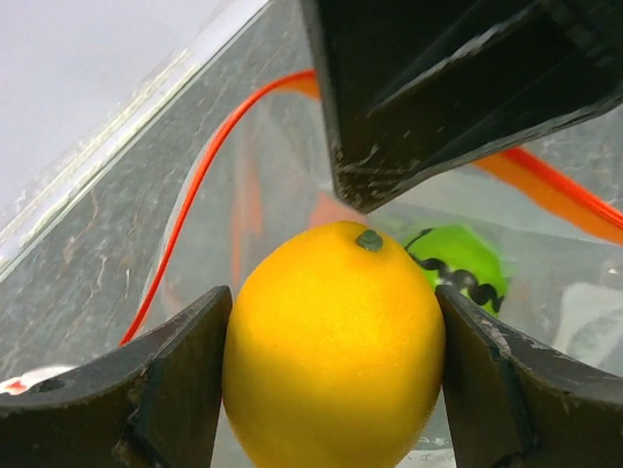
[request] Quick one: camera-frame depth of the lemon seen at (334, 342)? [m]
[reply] Approximately 0.098 meters.
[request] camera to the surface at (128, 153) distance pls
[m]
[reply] Approximately 0.585 meters.
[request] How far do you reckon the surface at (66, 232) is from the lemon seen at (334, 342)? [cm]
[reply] Approximately 52.3 centimeters.
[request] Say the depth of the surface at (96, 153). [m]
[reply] Approximately 0.591 meters.
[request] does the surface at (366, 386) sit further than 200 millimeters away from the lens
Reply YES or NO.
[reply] NO.
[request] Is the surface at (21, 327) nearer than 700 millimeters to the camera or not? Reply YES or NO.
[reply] YES.
